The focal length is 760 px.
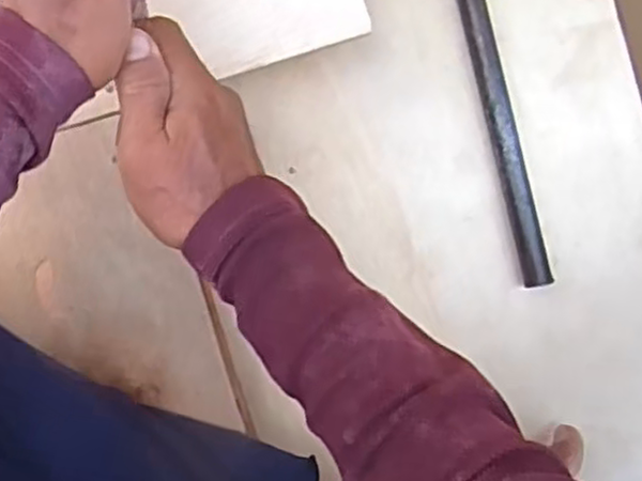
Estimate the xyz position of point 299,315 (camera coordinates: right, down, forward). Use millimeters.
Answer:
(-9, 32, 329)

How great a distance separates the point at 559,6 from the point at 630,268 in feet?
0.677

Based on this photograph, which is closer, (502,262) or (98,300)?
(98,300)

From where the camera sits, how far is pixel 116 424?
42.7 centimetres

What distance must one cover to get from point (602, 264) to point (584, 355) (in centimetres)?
7.0

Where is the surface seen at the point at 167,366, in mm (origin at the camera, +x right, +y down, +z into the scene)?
(-94, 77, 475)

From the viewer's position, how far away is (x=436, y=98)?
548 millimetres

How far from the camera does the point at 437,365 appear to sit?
330mm

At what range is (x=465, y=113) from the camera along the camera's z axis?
54.9 cm

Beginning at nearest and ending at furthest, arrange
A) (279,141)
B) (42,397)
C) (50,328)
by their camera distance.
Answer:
1. (42,397)
2. (50,328)
3. (279,141)

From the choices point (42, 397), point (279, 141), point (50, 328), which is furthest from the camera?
point (279, 141)

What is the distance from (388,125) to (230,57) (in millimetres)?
135

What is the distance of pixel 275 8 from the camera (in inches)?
18.47

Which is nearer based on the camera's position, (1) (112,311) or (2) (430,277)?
(1) (112,311)

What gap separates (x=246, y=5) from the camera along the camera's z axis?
468 mm

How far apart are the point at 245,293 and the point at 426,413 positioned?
0.095 m

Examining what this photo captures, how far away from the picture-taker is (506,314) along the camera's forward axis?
56.1 cm

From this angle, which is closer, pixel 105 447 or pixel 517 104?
pixel 105 447

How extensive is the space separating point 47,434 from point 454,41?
0.375 meters

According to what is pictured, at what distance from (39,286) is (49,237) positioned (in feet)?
0.100

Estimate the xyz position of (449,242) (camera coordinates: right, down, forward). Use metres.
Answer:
(0.095, 0.001, 0.556)

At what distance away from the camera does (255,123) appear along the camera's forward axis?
53.6 cm

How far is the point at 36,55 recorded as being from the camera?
1.058 feet
